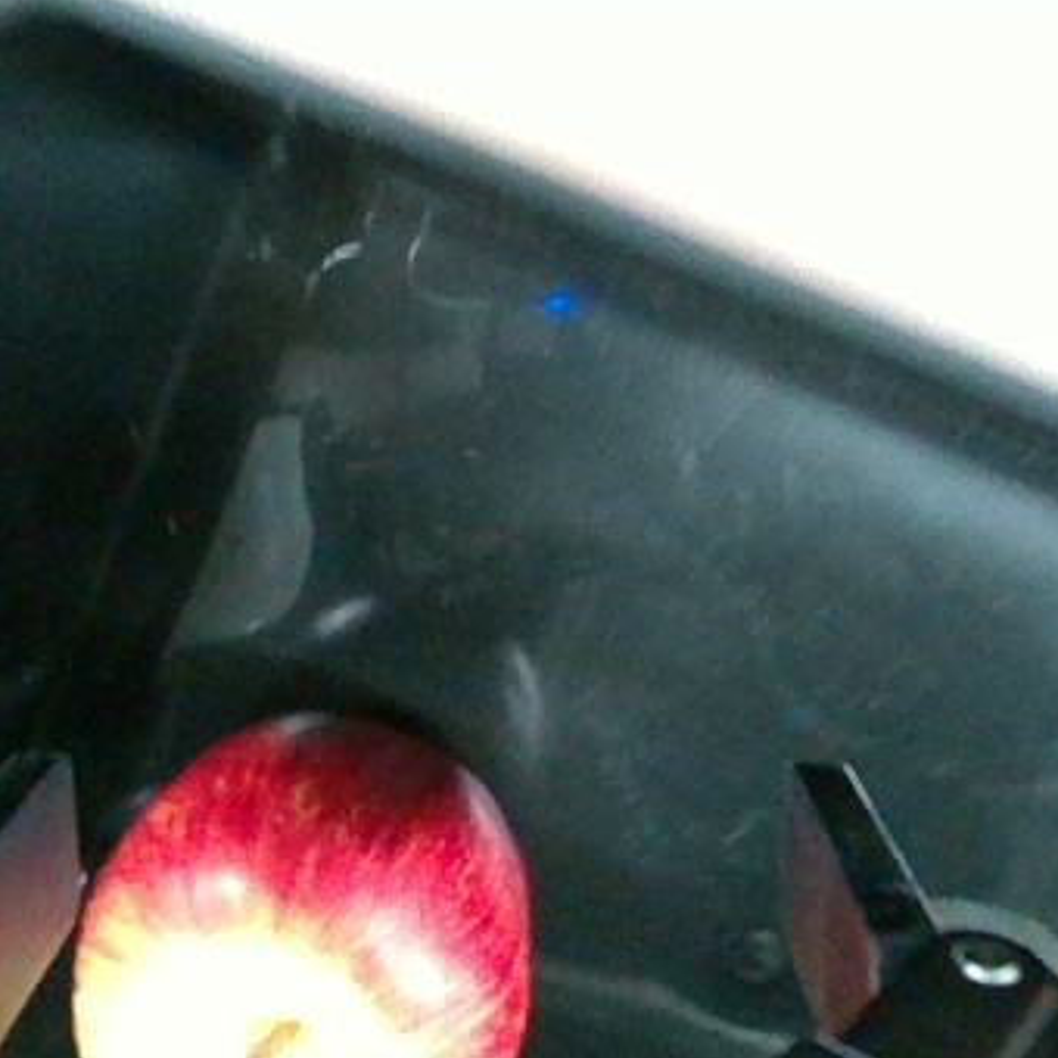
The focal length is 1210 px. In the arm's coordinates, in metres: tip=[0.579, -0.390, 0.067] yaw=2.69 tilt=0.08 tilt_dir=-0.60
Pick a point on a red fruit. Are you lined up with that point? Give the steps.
Red fruit: pixel (303, 928)
Going straight down, the gripper lands at: (480, 667)
Error right in the image ≈ -0.020 m
Error up in the image ≈ -0.019 m
Image right, in the arm's axes = (cos(yaw), sin(yaw)) = (cos(2.69), sin(2.69)) = (-0.900, 0.436)
Image up, in the arm's axes = (-sin(yaw), cos(yaw)) = (-0.436, -0.900)
Move = error right * image right + error up * image up = -0.020 * (-0.900, 0.436) + (-0.019) * (-0.436, -0.900) = (0.026, 0.008) m
New position = tip + move = (0.579, -0.390) + (0.026, 0.008) = (0.605, -0.382) m
Length of the move = sqrt(0.026^2 + 0.008^2) = 0.027 m
Lined up (within 0.02 m)? 0.027 >= 0.02, so no
